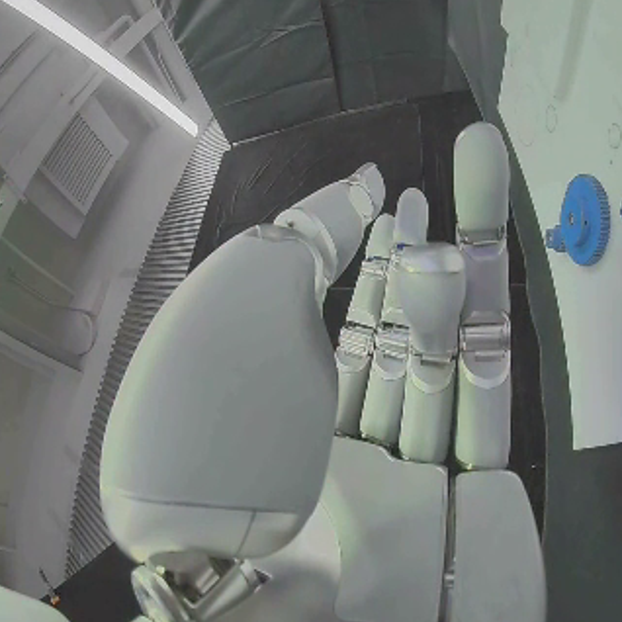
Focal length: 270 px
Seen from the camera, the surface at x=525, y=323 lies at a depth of 0.60m.
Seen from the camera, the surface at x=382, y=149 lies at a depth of 0.98m.
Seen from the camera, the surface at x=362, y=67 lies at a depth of 1.02m.
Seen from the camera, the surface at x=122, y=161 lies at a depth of 1.65m.
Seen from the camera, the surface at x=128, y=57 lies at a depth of 1.69m.
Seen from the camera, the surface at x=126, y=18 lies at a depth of 1.56m.
